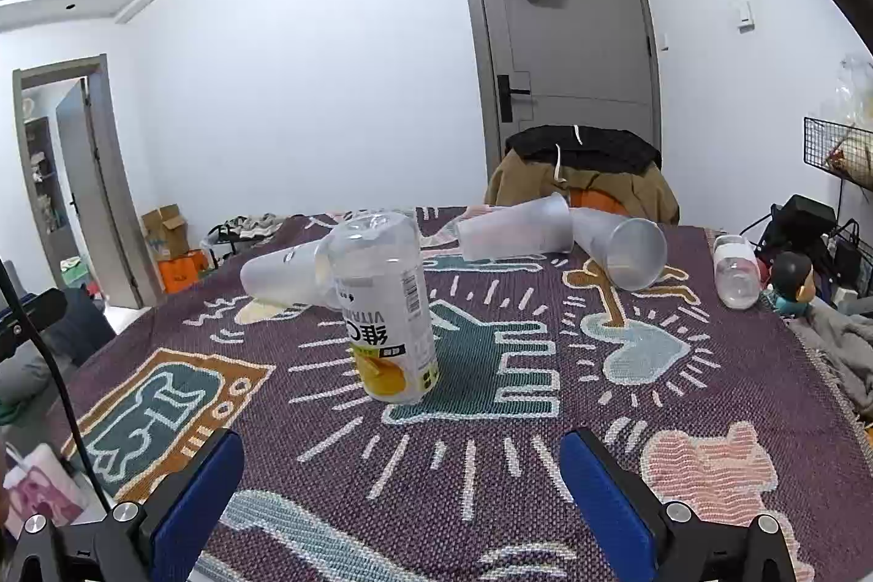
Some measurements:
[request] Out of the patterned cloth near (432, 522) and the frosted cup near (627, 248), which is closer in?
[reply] The patterned cloth
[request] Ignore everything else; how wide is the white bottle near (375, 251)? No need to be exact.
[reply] About 6 centimeters
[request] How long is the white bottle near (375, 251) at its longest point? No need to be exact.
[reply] About 14 centimeters
